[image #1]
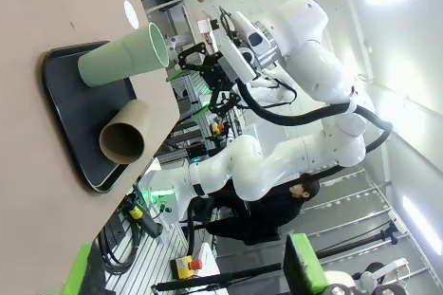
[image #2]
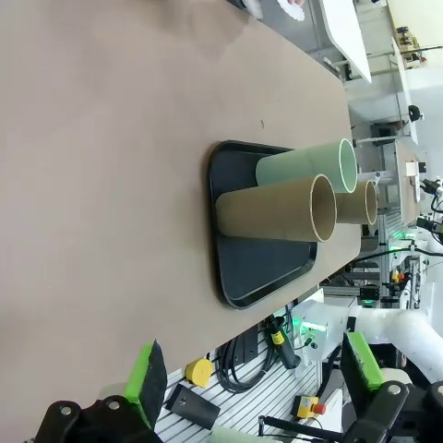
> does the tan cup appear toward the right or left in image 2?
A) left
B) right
B
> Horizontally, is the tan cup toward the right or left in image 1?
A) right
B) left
B
